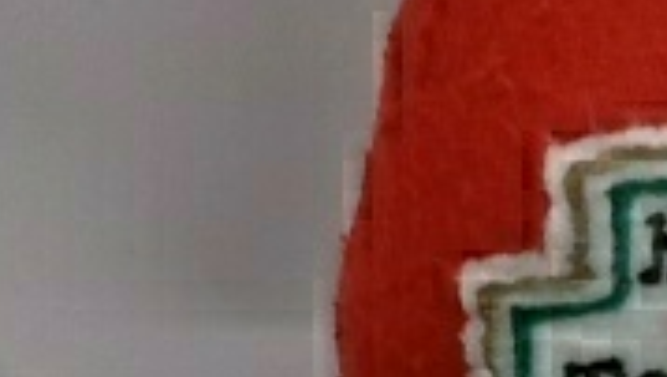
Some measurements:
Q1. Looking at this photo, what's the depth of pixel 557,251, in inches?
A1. About 5.5 inches.

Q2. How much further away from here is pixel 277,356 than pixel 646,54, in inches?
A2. 5.3 inches farther.

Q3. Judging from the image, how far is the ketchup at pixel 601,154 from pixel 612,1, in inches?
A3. Looks like 0.7 inches.

